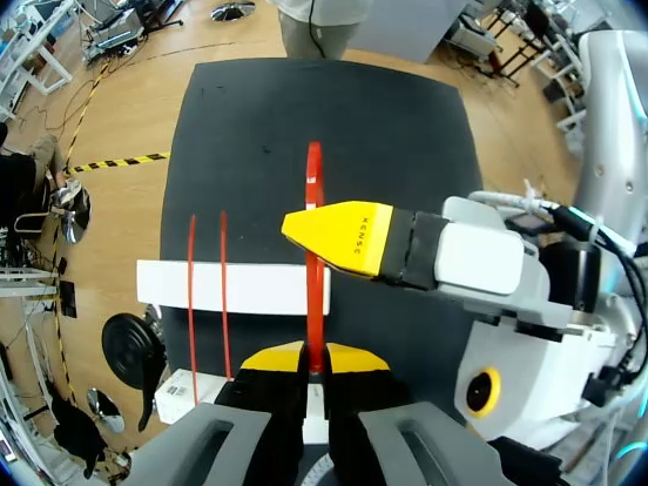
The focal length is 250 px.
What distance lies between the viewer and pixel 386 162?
46.2 cm

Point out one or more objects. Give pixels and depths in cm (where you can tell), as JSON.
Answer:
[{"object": "white box", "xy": [230, 289], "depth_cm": 30.0}, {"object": "red tape", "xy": [314, 176]}]

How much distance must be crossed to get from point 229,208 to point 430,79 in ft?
1.915

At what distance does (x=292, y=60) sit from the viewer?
45.3cm

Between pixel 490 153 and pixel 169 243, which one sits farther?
pixel 490 153

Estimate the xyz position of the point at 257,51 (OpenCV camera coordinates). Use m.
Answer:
(-0.432, -1.265, 1.238)

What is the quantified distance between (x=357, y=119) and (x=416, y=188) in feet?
0.606

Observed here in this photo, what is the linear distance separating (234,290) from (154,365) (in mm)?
738

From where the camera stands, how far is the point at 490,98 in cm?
151.1

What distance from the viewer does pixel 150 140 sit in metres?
1.109

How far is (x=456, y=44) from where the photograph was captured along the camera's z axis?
143.8cm

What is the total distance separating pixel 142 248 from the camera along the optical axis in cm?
107.2

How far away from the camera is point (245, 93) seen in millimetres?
432

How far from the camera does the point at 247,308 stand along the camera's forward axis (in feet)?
0.990

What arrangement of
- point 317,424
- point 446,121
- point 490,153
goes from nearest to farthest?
1. point 317,424
2. point 446,121
3. point 490,153

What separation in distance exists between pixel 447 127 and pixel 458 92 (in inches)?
6.15

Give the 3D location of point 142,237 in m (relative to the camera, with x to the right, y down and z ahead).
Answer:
(-0.967, -0.023, 1.075)

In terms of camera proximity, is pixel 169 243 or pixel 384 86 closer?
pixel 169 243
